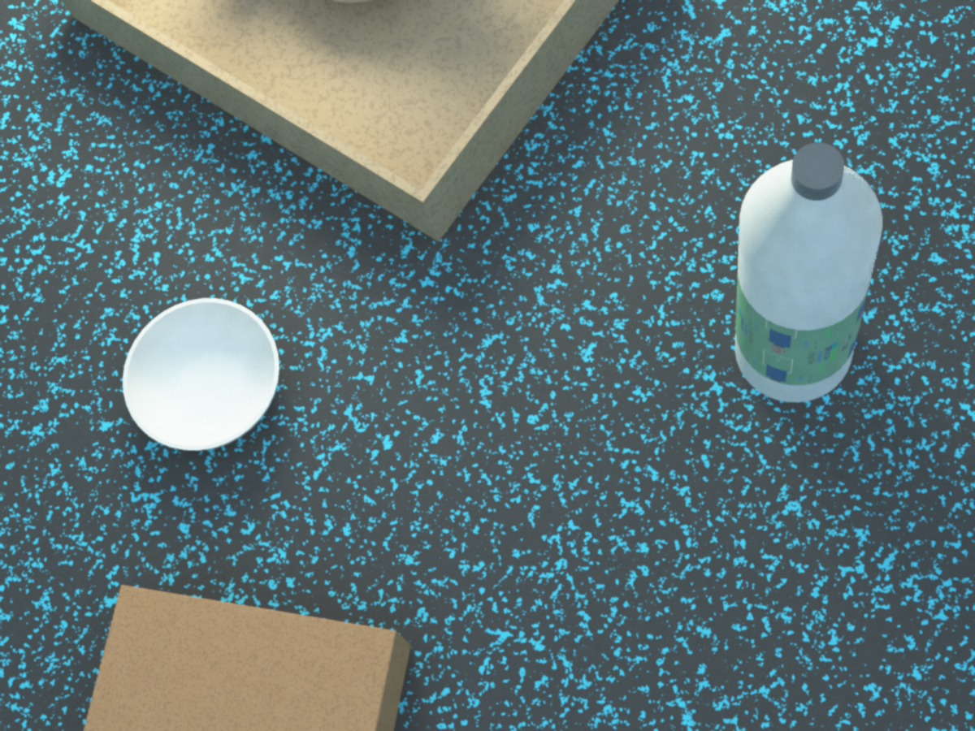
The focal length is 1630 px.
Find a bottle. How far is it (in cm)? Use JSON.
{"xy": [803, 273], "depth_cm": 100.4}
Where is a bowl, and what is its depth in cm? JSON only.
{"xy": [201, 374], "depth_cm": 129.3}
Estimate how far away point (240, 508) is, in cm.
125.6
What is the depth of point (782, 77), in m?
1.317
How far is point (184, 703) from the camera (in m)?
1.150
